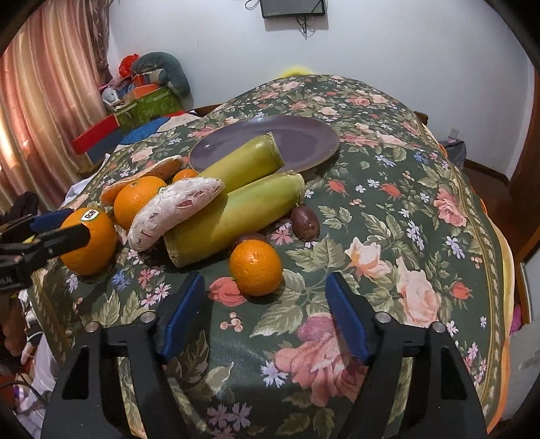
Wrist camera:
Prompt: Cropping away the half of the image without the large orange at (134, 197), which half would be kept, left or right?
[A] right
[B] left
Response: [B]

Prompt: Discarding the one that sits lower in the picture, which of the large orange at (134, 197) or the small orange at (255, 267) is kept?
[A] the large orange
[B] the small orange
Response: [A]

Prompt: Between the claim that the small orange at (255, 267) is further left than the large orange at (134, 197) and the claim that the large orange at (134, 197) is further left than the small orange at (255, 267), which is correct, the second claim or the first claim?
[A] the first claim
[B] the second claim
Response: [B]

